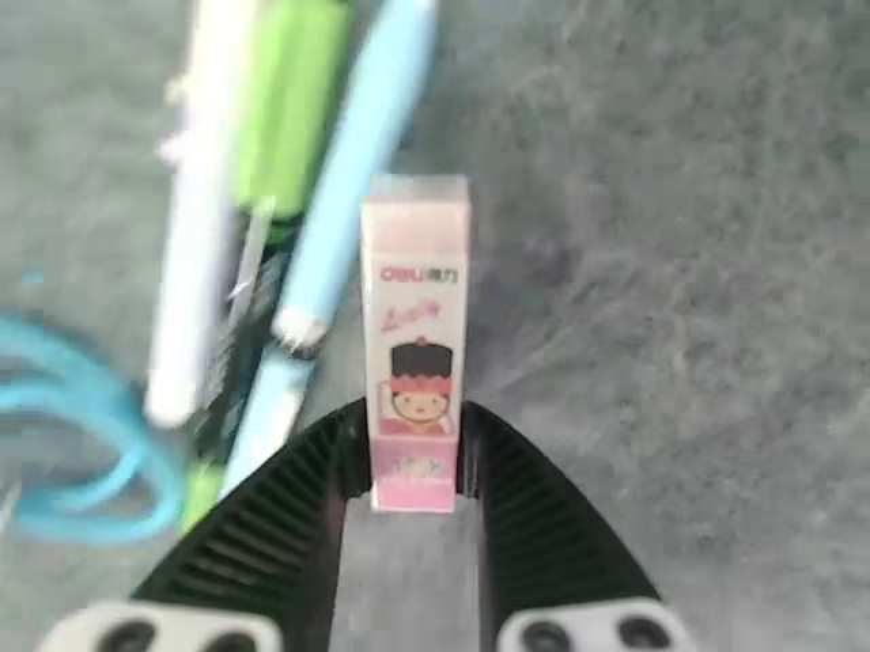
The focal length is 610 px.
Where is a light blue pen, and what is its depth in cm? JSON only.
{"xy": [347, 177], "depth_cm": 12.4}
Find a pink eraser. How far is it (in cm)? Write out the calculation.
Pixel: (415, 340)
Endpoints: (364, 344), (464, 344)
Span in pixels = 464 - 364 = 100 px
Real span: about 1.7 cm
Distance = focal length * real span / span in pixels = 610 * 1.7 / 100 = 10.4 cm
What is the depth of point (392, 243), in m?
0.096
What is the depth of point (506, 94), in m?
0.130
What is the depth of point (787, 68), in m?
0.127
